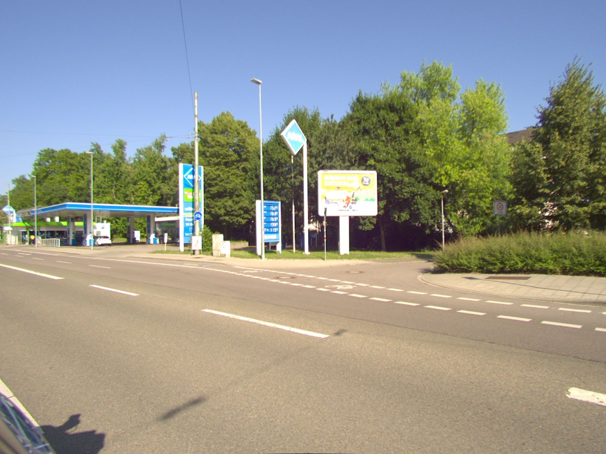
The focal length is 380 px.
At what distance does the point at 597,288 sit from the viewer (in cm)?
934

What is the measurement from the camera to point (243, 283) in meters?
12.3

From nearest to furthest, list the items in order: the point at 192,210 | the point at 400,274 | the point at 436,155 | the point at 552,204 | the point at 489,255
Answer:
the point at 489,255 → the point at 400,274 → the point at 552,204 → the point at 436,155 → the point at 192,210

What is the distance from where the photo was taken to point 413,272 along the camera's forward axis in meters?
16.5

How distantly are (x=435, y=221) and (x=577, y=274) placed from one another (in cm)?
1633

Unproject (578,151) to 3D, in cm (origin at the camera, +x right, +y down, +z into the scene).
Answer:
(1112, -296, 1501)

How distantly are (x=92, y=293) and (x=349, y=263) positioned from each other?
14.1 meters

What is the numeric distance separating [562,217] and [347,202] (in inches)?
458

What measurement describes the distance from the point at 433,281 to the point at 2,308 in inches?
474

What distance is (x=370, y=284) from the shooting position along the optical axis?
12136 millimetres

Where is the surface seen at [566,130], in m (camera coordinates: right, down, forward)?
(11.16, -3.99, 15.78)

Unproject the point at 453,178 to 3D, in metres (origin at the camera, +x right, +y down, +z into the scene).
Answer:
(10.59, -3.32, 26.38)

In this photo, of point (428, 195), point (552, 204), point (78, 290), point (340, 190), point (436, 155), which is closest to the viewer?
point (78, 290)

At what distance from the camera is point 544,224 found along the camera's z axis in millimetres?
16339

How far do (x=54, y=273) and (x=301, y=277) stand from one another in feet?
36.2

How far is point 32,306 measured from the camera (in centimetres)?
840

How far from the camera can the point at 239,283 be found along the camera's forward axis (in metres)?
12.3

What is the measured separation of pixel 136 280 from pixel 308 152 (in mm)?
14703

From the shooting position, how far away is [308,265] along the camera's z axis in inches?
800

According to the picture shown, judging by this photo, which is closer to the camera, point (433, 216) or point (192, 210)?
point (433, 216)

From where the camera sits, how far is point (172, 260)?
25.6 meters

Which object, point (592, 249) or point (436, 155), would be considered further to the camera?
point (436, 155)
